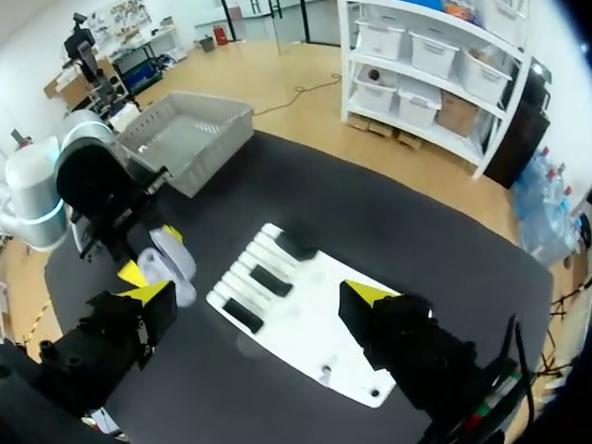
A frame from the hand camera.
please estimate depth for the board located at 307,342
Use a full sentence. The z-distance from the camera to the board located at 307,342 is 0.272 m.
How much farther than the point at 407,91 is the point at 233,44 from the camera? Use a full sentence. Relative to the camera, the point at 233,44 is deeper than the point at 407,91 by 1.859 m.
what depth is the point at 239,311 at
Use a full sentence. Looking through the camera, the point at 239,311 is about 0.276 m away.
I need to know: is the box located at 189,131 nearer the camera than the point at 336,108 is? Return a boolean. true
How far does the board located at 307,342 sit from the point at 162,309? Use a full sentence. The distance of the point at 162,309 from the board located at 307,342 is about 0.237 m.
